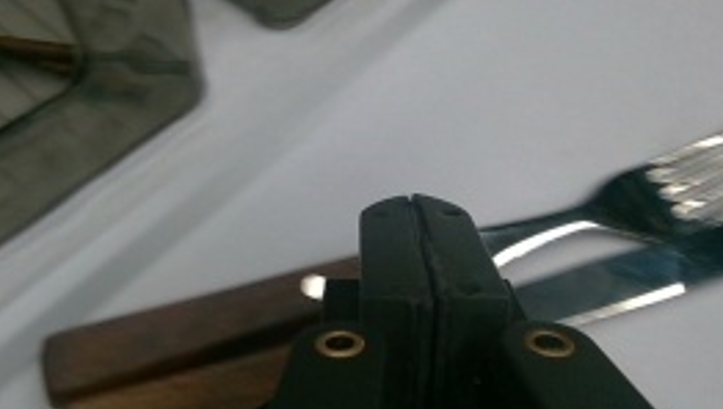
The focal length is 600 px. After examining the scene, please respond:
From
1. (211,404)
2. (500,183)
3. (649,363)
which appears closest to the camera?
(211,404)

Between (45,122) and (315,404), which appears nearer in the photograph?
(315,404)

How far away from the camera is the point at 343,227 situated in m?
0.16

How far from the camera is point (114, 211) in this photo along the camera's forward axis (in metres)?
0.16

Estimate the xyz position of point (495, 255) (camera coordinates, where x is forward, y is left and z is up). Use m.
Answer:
(0.157, -0.035, -0.013)

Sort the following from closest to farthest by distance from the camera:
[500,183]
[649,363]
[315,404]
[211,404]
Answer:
1. [315,404]
2. [211,404]
3. [649,363]
4. [500,183]

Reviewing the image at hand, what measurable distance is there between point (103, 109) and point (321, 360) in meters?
0.11

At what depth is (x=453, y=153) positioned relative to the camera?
17.7 cm

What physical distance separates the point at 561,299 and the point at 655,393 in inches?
1.18

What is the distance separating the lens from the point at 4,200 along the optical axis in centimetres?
14.3

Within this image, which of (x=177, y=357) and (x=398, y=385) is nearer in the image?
(x=398, y=385)

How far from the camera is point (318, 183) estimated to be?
169mm

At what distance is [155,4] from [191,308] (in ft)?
0.24

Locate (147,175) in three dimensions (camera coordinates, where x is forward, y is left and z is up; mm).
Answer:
(168, 60, 8)

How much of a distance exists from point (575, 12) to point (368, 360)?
185mm

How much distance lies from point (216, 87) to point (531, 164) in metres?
0.10

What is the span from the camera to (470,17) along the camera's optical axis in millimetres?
209

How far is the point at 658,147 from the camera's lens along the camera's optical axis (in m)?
0.18

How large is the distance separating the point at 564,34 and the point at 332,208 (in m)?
0.11

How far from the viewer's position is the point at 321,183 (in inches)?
6.66

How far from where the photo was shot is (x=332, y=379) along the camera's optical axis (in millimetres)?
64

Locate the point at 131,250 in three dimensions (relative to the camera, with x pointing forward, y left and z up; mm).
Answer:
(155, 60, -12)

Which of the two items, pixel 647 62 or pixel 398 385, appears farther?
pixel 647 62
